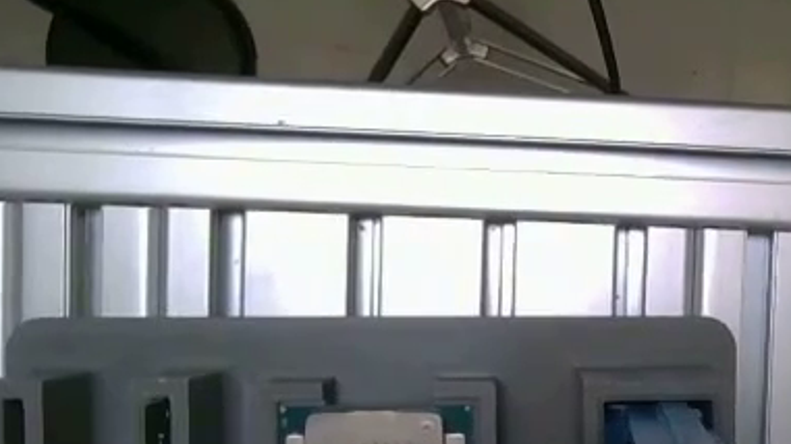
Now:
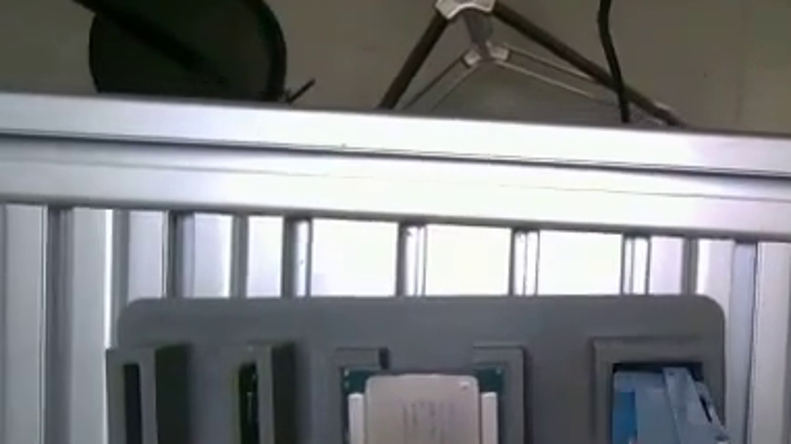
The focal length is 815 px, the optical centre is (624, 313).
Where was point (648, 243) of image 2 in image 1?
[645, 235]
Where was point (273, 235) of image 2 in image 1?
[198, 232]
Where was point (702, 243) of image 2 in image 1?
[708, 234]
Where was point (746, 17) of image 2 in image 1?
[734, 11]
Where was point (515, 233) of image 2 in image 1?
[488, 225]
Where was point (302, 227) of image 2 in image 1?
[234, 221]
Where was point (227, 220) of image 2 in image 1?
[142, 214]
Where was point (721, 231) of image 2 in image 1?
[728, 220]
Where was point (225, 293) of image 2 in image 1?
[141, 307]
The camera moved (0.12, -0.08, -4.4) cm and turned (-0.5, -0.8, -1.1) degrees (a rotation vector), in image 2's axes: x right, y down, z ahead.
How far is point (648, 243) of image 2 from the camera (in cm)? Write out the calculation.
Same point in image 1: (645, 235)
Lens distortion: small
Without the rotation = (645, 235) rotated by (0.5, 0.8, 1.1) degrees = (658, 228)
Disparity in y = 228 - 243 = -15 px
Pixels from centre = 228 - 313 = -85 px
Depth = (focal length * move down - pixels from centre * move ahead) / disparity = (815 * (-0.08) - (-85) * (-4.4)) / (-15) = (-65.2 - 374) / (-15) = -439.2 / (-15) = 29.3 cm
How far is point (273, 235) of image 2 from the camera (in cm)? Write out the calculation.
Same point in image 1: (198, 232)
Lens distortion: small
Without the rotation = (198, 232) rotated by (0.5, 0.8, 1.1) degrees = (214, 217)
Disparity in x = 214 - 273 = -59 px
Pixels from centre = 214 - 624 = -410 px
Depth = (focal length * move right - pixels from centre * move ahead) / disparity = (815 * 0.12 - (-410) * (-4.4)) / (-59) = (97.8 - 1804) / (-59) = -1706.2 / (-59) = 28.9 cm
